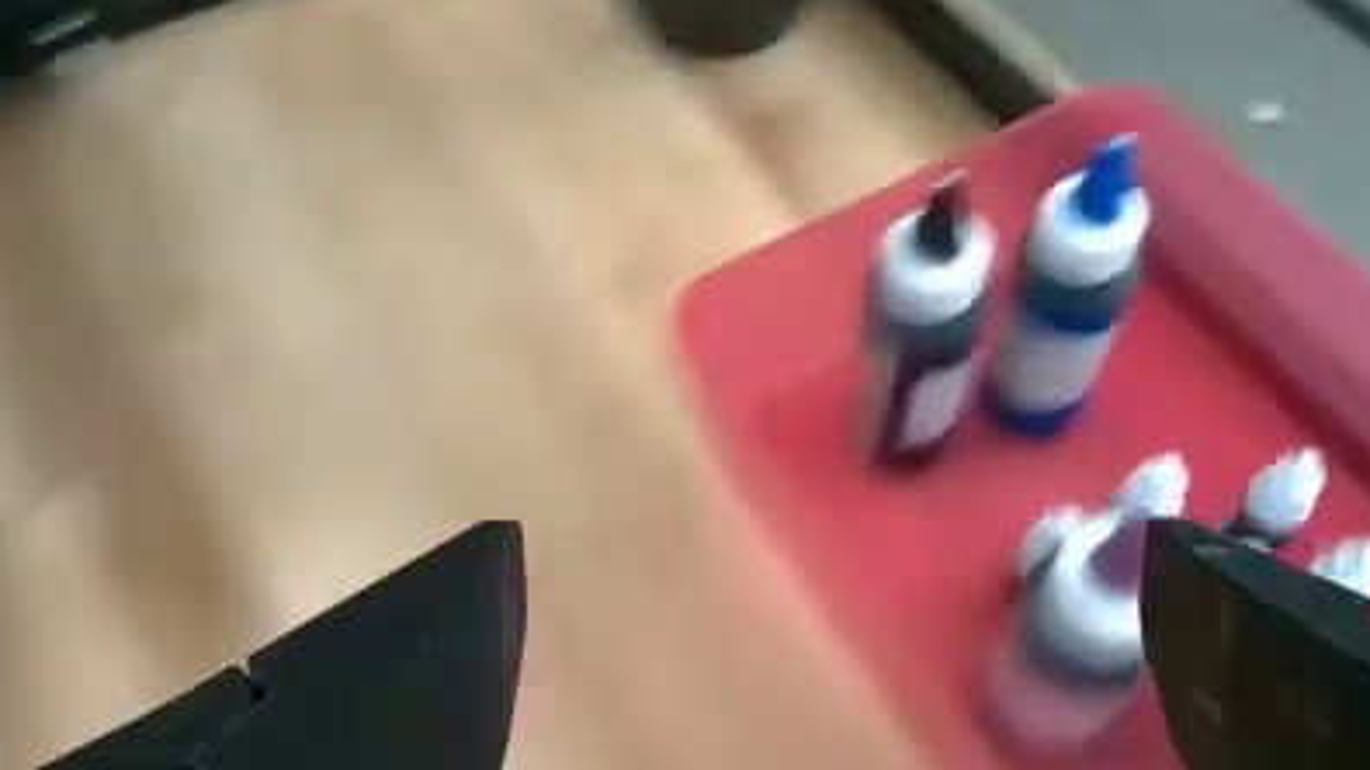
> For this image, determine the depth of the pink tray.
roughly 36.9 cm
> For this image, determine the depth of the bottle located at (x=1094, y=213).
roughly 29.5 cm
> Check whether the width of the bottle located at (x=1094, y=213) is under 1 cm. True or false?
false
